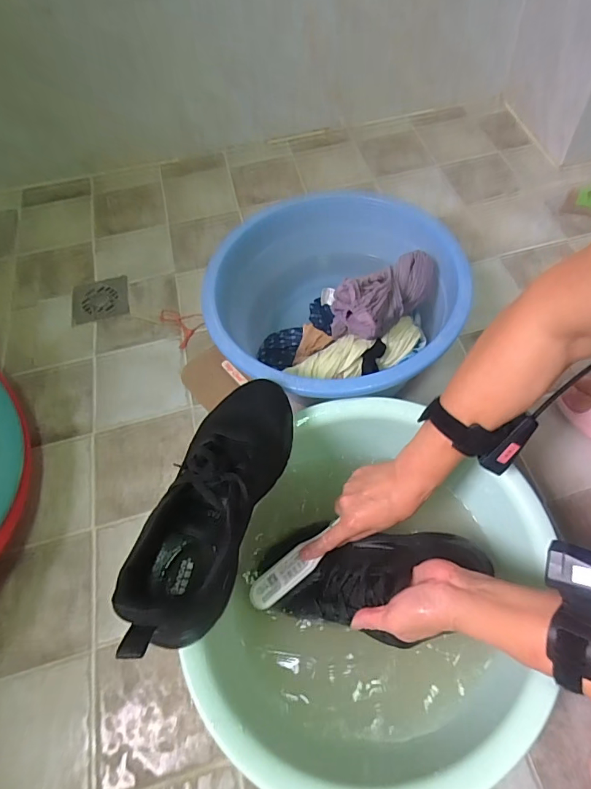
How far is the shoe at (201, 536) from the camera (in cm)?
43.4
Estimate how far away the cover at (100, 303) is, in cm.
81.9
